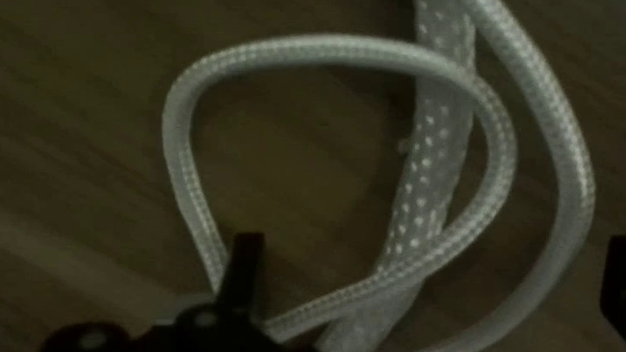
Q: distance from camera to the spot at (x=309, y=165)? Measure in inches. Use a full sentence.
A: The estimated depth of the spot at (x=309, y=165) from the camera is 6.4 inches.
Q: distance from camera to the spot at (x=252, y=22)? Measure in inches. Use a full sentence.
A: The estimated depth of the spot at (x=252, y=22) from the camera is 5.9 inches.
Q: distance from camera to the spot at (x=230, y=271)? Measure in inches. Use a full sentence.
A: The estimated depth of the spot at (x=230, y=271) from the camera is 5.3 inches.
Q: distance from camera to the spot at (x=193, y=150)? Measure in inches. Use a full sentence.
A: The estimated depth of the spot at (x=193, y=150) from the camera is 6.3 inches.
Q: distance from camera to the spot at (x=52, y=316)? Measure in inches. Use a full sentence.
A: The estimated depth of the spot at (x=52, y=316) from the camera is 7.1 inches.
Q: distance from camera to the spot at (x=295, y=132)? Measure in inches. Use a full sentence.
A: The estimated depth of the spot at (x=295, y=132) from the camera is 6.3 inches.
